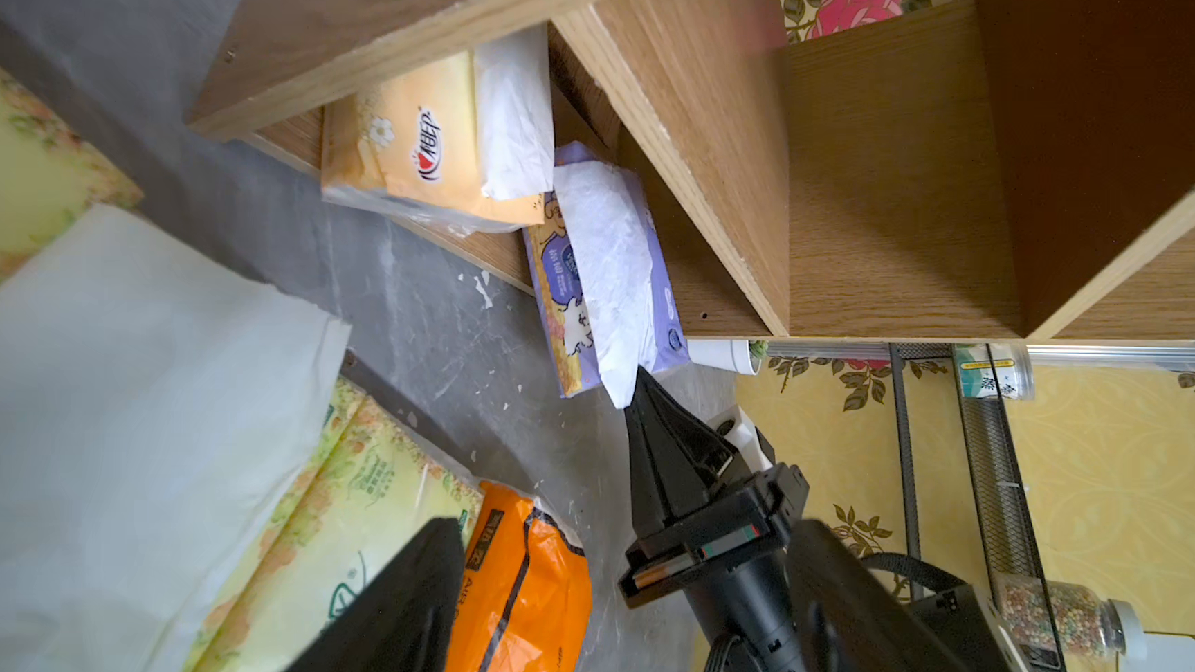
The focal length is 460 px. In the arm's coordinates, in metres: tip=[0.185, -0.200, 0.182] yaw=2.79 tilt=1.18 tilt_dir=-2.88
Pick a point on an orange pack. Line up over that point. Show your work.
Orange pack: at (524, 601)
Spot straight below the gripper: (288, 469)
Gap right in the image ~ 0.100 m
Gap up in the image ~ -0.080 m
Image right, in the arm's axes = (cos(yaw), sin(yaw)) = (cos(2.79), sin(2.79)) = (-0.939, 0.344)
Image up, in the arm's axes = (-sin(yaw), cos(yaw)) = (-0.344, -0.939)
Move = gap right * image right + gap up * image up = 0.100 * (-0.939, 0.344) + (-0.080) * (-0.344, -0.939) = (-0.066, 0.110) m
New position = tip + move = (0.185, -0.200) + (-0.066, 0.110) = (0.119, -0.090) m
Length of the move = sqrt((-0.066)**2 + 0.110**2) = 0.128 m
Lined up before moving (within 0.02 m)? 0.128 >= 0.02, so no
